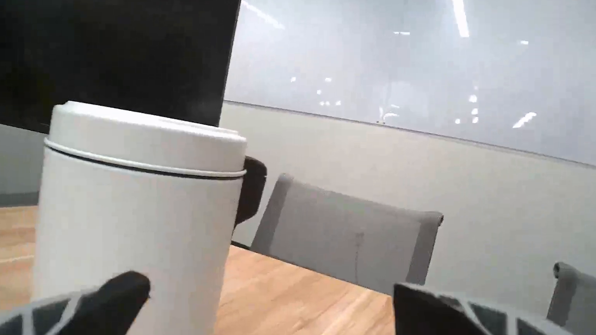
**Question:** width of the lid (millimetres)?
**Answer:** approx. 37 millimeters

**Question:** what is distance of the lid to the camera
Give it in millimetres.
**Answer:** approx. 248 millimeters

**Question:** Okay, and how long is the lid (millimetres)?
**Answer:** approx. 148 millimeters

